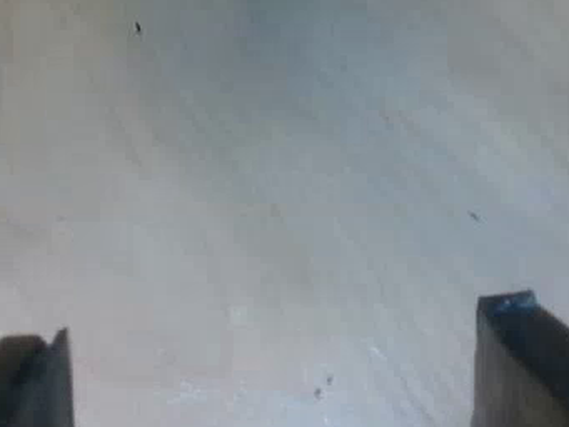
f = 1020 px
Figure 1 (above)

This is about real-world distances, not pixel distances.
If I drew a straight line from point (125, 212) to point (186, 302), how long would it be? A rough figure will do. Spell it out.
four centimetres

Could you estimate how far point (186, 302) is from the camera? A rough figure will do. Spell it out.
thirty-two centimetres

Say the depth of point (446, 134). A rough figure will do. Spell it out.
thirty-three centimetres

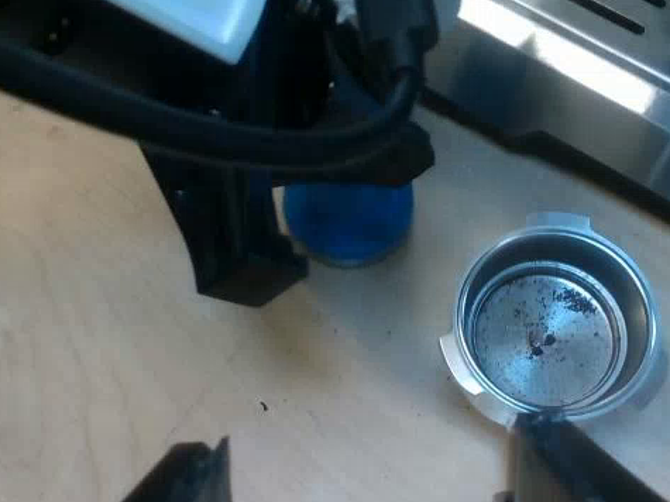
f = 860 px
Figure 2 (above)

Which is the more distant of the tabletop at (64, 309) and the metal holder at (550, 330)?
the tabletop

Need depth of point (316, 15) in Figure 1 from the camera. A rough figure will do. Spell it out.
thirty-five centimetres

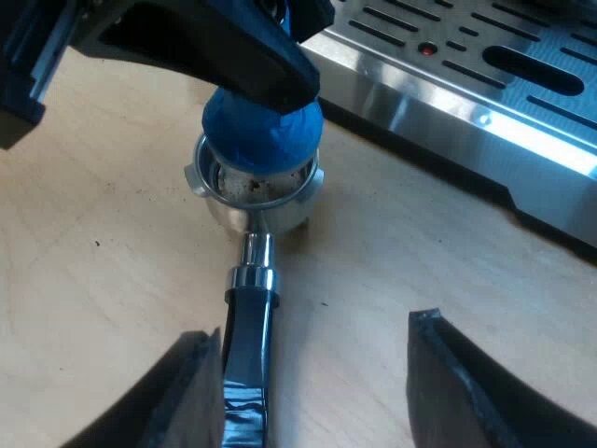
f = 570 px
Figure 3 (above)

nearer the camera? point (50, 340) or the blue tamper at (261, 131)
the blue tamper at (261, 131)

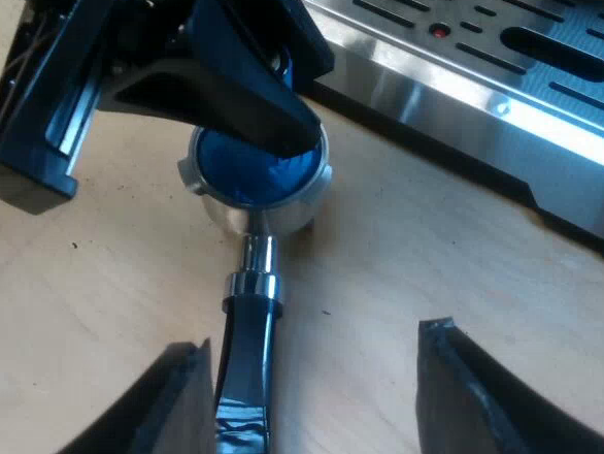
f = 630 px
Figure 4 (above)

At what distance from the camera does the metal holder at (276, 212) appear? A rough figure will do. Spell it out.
twenty-six centimetres

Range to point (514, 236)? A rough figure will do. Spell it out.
thirty-two centimetres

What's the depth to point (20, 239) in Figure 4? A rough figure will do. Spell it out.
thirty-two centimetres

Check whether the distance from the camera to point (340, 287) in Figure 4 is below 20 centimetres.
nope

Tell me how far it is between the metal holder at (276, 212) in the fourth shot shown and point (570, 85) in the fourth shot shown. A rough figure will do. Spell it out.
fifteen centimetres

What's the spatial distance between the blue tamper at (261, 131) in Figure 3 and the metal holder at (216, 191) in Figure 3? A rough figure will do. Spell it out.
six centimetres

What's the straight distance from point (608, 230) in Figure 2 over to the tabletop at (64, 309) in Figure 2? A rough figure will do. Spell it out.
twenty-one centimetres

